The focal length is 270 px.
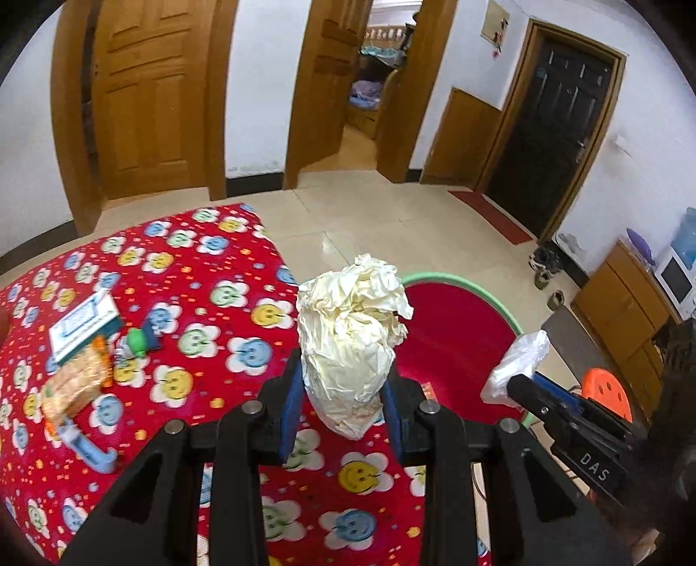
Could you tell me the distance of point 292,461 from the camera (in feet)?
0.512

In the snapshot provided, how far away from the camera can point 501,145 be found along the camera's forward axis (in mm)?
1939

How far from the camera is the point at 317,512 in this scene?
133mm

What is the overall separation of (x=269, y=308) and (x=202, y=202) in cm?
139.7

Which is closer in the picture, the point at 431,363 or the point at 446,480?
the point at 446,480

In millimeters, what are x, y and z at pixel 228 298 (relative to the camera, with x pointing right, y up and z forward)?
(-115, -10, 246)

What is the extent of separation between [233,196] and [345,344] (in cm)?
155.3

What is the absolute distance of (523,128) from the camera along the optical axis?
1713 millimetres

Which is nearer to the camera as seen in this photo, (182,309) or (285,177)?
(182,309)

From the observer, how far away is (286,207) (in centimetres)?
141.8

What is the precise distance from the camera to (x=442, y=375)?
452mm

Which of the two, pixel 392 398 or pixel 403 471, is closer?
pixel 392 398

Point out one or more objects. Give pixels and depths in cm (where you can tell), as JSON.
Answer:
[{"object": "orange stool", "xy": [607, 392]}, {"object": "teal box", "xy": [85, 320]}, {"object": "snack packet", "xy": [76, 383]}, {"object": "bin", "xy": [453, 348], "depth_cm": 41.2}, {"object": "red smiley cloth", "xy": [209, 279], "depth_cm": 25.7}]

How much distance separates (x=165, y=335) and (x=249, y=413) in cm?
18.6

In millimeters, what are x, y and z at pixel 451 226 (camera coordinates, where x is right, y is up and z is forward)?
(707, 412, 1649)

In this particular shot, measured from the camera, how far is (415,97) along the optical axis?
1479mm

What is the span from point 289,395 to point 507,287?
1553 mm

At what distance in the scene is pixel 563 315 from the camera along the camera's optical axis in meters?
1.228
